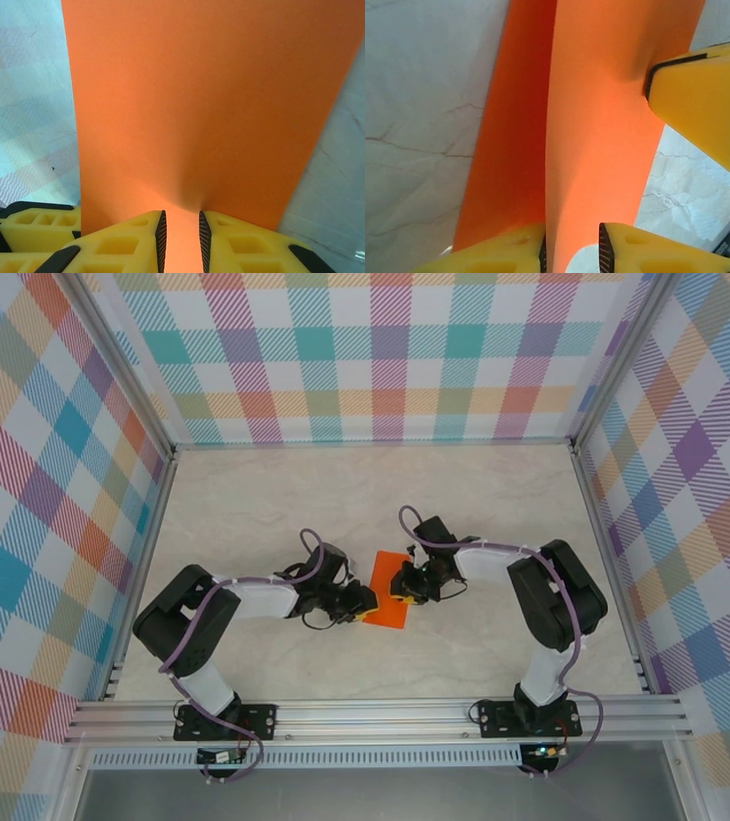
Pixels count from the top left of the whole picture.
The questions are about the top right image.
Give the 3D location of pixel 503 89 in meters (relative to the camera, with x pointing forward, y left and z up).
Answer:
(0.080, 0.011, 0.011)

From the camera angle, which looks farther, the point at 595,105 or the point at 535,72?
the point at 595,105

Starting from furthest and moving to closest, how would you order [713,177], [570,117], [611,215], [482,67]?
[713,177]
[611,215]
[570,117]
[482,67]

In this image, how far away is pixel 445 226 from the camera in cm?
8.6

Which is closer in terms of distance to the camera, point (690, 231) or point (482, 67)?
point (482, 67)

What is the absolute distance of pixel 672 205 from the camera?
0.681 feet

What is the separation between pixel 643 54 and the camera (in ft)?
0.375

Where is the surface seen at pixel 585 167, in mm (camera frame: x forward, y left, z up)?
(114, -13, -10)

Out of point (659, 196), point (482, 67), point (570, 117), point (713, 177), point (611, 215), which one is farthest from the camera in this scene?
point (713, 177)

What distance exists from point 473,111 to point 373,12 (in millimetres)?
29

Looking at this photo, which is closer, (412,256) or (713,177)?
(412,256)

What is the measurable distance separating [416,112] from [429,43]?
0.014m

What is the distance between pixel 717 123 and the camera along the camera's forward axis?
0.296 feet

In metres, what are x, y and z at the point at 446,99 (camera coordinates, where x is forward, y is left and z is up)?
(0.072, 0.021, 0.008)

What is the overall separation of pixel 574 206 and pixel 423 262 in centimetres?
5.1

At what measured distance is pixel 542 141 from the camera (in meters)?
0.096

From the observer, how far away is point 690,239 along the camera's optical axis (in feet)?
0.911

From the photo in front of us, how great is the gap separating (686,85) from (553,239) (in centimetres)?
6.4

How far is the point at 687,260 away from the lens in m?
0.069

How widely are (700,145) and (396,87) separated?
0.082 meters

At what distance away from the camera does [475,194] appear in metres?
0.088

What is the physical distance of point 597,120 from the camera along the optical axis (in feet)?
0.358
